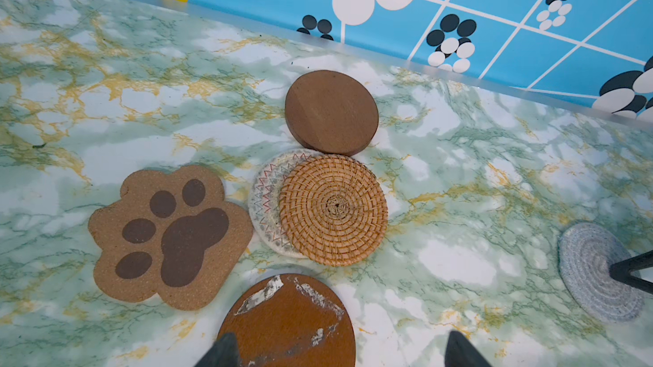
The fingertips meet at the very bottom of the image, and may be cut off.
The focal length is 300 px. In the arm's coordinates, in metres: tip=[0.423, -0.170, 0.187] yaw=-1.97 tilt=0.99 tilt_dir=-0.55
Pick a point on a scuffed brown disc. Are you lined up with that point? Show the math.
Scuffed brown disc: pixel (288, 320)
Going straight down, the gripper lands at: (288, 351)
Gap right in the picture: about -0.002 m
Gap up in the picture: about 0.021 m
Picture right, in the arm's axes = (cos(yaw), sin(yaw)) = (cos(-1.97), sin(-1.97)) = (-0.389, -0.921)
Picture up, in the arm's axes = (-sin(yaw), cos(yaw)) = (0.921, -0.389)
Move = gap right * picture right + gap up * picture up = -0.002 * (-0.389, -0.921) + 0.021 * (0.921, -0.389) = (0.020, -0.006) m
New position = tip + move = (0.423, -0.170) + (0.020, -0.006) = (0.443, -0.176) m
Length of the move = sqrt(0.020^2 + (-0.006)^2) = 0.021 m
Lined up (within 0.02 m)? 0.021 >= 0.02, so no
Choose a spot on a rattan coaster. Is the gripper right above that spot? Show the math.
Rattan coaster: pixel (332, 197)
Going straight down, the gripper lands at: (288, 351)
Gap right in the picture: about 0.032 m
Gap up in the picture: about 0.124 m
Picture right, in the arm's axes = (cos(yaw), sin(yaw)) = (cos(-1.97), sin(-1.97)) = (-0.389, -0.921)
Picture up, in the arm's axes = (-sin(yaw), cos(yaw)) = (0.921, -0.389)
Move = gap right * picture right + gap up * picture up = 0.032 * (-0.389, -0.921) + 0.124 * (0.921, -0.389) = (0.102, -0.078) m
New position = tip + move = (0.423, -0.170) + (0.102, -0.078) = (0.525, -0.248) m
Length of the move = sqrt(0.102^2 + (-0.078)^2) = 0.128 m
Lined up (within 0.02 m)? 0.128 >= 0.02, so no
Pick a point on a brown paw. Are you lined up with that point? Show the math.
Brown paw: pixel (172, 236)
Going straight down, the gripper lands at: (288, 351)
Gap right in the picture: about -0.105 m
Gap up in the picture: about 0.081 m
Picture right, in the arm's axes = (cos(yaw), sin(yaw)) = (cos(-1.97), sin(-1.97)) = (-0.389, -0.921)
Picture up, in the arm's axes = (-sin(yaw), cos(yaw)) = (0.921, -0.389)
Move = gap right * picture right + gap up * picture up = -0.105 * (-0.389, -0.921) + 0.081 * (0.921, -0.389) = (0.115, 0.065) m
New position = tip + move = (0.423, -0.170) + (0.115, 0.065) = (0.538, -0.105) m
Length of the move = sqrt(0.115^2 + 0.065^2) = 0.132 m
Lined up (within 0.02 m)? 0.132 >= 0.02, so no
